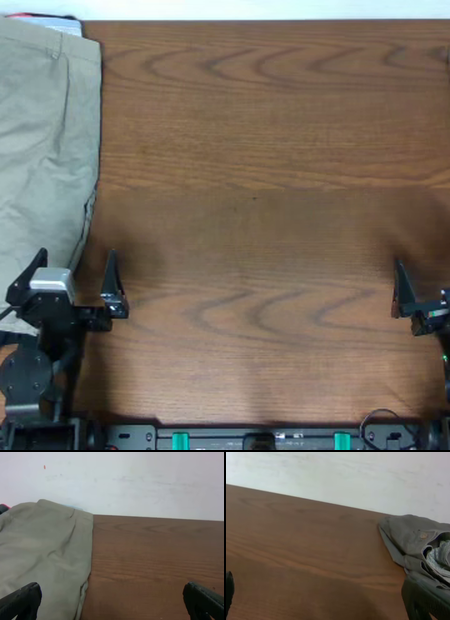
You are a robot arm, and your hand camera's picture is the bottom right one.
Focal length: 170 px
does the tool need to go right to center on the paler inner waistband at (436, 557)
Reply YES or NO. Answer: YES
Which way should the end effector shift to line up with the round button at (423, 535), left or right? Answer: right
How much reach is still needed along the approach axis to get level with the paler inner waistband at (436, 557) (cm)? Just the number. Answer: 22.3
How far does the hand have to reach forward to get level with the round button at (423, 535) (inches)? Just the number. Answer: 9.3
